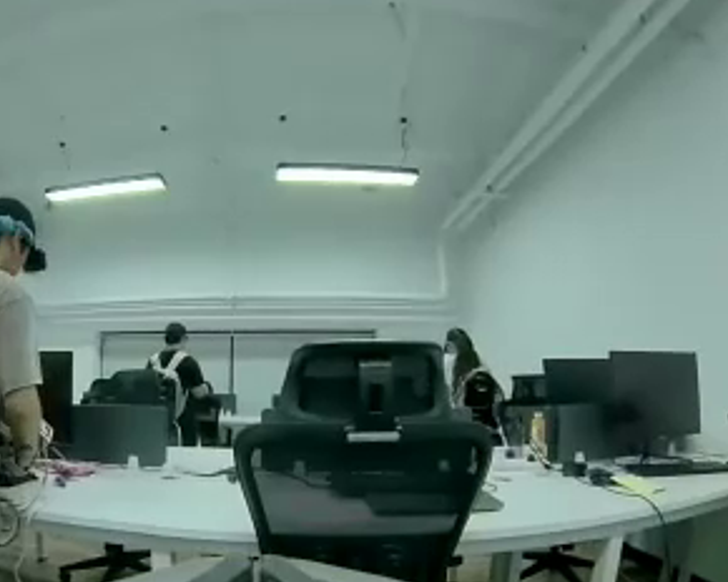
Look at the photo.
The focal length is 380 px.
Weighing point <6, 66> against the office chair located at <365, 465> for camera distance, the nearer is the office chair located at <365, 465>.
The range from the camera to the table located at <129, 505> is 0.76 m.
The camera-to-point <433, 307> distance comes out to 4.54 m.
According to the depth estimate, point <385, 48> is 2.74 m from the camera.
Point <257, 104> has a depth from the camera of 3.13 m.
